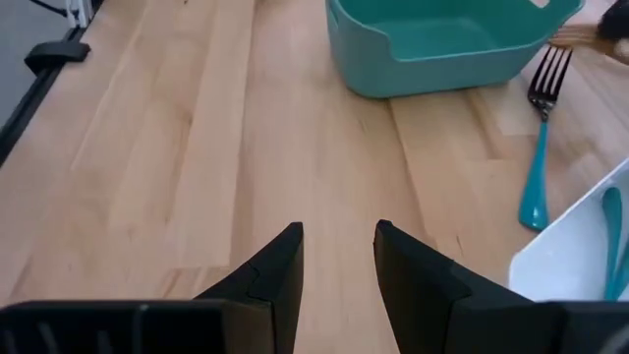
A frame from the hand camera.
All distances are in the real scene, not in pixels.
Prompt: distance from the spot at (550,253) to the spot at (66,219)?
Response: ~342 millimetres.

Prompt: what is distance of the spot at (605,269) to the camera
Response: ~207 millimetres.

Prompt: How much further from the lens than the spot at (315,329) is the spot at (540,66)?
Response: ~138 millimetres.

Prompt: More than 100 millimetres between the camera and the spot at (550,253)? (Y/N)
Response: Y.

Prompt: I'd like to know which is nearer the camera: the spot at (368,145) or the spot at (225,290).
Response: The spot at (225,290).

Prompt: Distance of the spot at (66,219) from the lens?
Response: ~230 millimetres.

